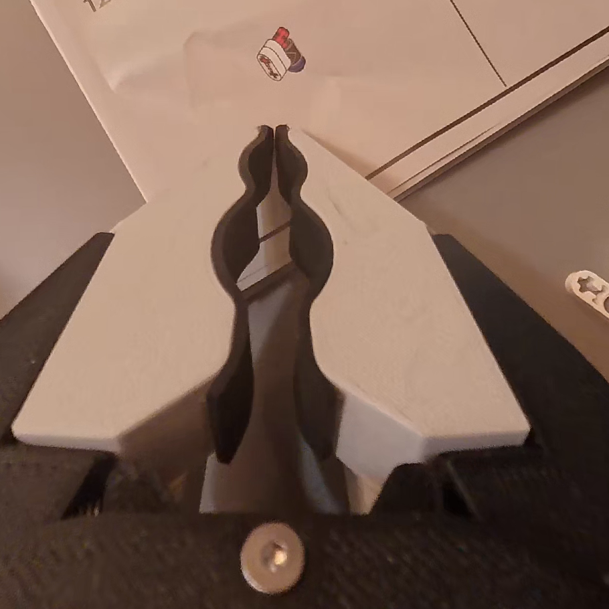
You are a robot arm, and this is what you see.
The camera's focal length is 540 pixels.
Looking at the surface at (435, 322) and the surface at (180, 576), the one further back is the surface at (435, 322).
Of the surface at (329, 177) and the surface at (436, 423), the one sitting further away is the surface at (329, 177).
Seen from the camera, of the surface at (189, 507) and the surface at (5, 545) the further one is the surface at (189, 507).
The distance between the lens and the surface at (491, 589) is 6 cm.
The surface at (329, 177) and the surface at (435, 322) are 4 cm apart.
